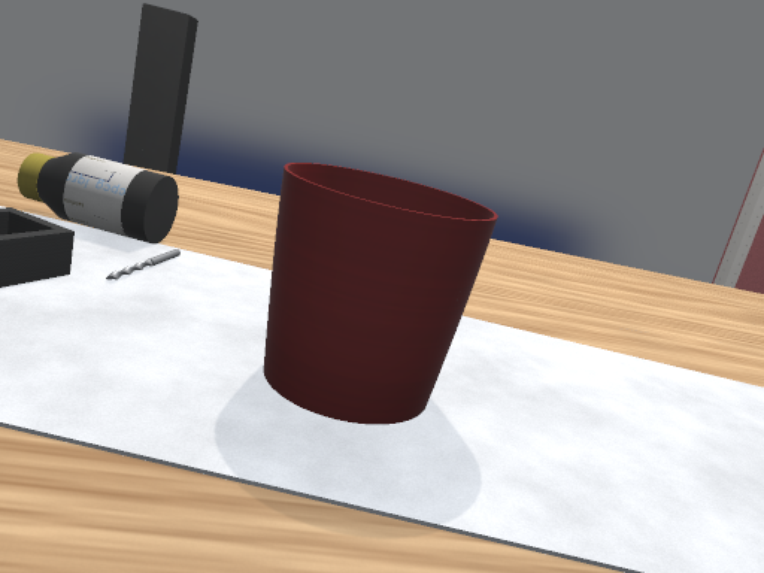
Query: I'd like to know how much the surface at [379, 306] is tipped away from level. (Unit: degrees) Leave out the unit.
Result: 85
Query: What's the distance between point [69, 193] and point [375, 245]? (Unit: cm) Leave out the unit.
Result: 25.6
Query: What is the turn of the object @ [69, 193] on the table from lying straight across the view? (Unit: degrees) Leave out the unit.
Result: 10
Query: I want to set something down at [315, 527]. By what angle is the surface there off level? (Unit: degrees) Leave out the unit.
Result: 0
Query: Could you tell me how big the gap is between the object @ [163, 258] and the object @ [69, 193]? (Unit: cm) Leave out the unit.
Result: 1.8
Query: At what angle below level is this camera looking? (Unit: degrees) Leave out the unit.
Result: 16
